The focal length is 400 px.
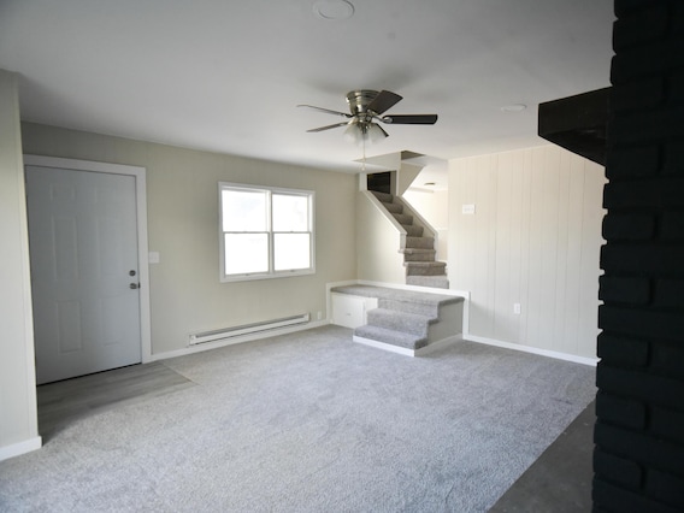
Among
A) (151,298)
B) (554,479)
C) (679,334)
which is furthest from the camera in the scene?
(151,298)

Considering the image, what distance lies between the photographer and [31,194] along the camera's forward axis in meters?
3.56

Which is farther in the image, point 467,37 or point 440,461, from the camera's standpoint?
point 440,461

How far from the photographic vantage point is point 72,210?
3.78m

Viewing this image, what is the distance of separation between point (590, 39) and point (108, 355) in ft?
15.2

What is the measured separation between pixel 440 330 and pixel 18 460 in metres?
3.98

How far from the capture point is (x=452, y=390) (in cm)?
355

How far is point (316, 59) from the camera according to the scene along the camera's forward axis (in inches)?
90.7

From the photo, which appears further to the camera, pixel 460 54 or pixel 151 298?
pixel 151 298

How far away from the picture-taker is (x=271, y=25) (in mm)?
1940

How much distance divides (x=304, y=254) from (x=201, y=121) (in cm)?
270

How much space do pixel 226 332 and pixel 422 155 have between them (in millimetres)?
3404

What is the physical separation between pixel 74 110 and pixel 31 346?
6.05 ft

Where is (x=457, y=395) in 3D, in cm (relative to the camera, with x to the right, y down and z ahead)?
(99, 120, 344)

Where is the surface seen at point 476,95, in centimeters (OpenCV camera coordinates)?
(96, -115, 285)

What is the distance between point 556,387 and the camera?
361 cm

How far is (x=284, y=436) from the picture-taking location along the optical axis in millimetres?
2767

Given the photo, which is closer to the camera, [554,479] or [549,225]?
[554,479]

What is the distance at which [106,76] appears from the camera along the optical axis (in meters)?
2.56

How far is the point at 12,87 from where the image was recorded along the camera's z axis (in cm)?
249

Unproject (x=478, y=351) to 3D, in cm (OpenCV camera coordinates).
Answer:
(161, 112, 472)

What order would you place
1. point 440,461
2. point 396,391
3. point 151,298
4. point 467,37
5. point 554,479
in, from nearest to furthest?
point 554,479 → point 467,37 → point 440,461 → point 396,391 → point 151,298

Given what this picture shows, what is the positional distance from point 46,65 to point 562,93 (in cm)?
334
